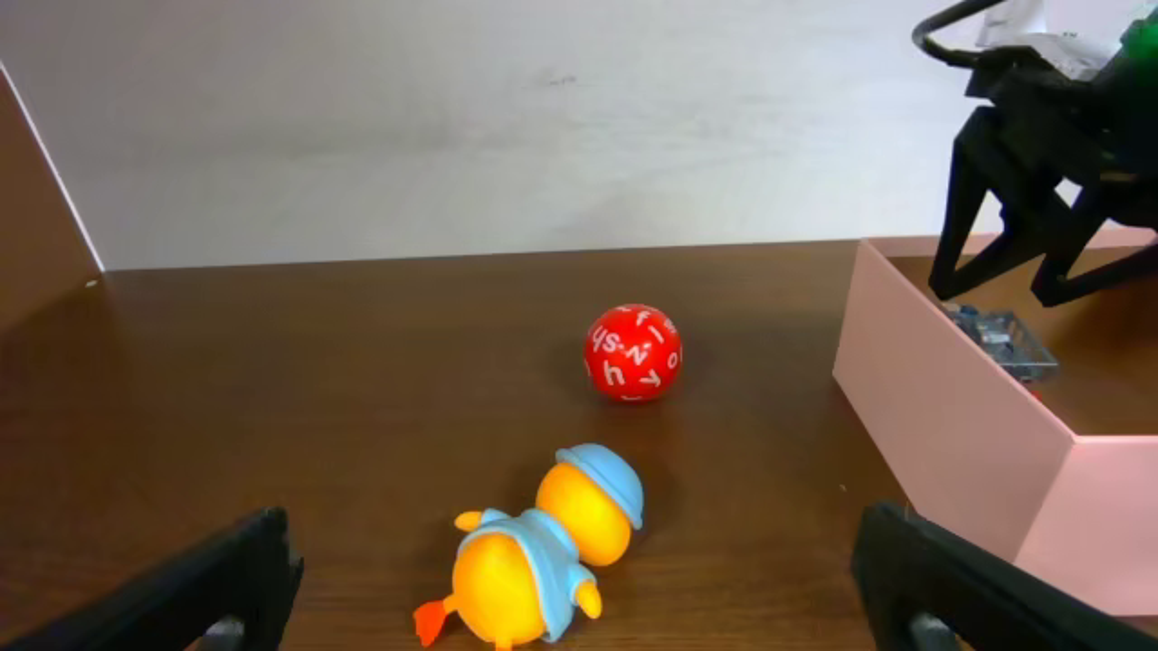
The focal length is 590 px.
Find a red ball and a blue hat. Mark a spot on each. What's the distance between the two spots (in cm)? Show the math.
Red ball: at (634, 351), depth ~ 37.1 cm
Blue hat: at (601, 463), depth ~ 28.7 cm
Gap in the image plane ~ 5.6 cm
Depth gap = 37.1 - 28.7 = 8.4 cm
Straight-line distance = sqrt(gap in the image plane**2 + depth gap**2) = sqrt(5.6**2 + 8.4**2) = 10.1 cm
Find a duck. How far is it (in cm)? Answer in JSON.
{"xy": [520, 575], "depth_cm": 23.9}
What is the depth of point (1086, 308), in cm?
37.9
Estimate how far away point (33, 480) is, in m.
0.372
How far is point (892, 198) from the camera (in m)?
0.610
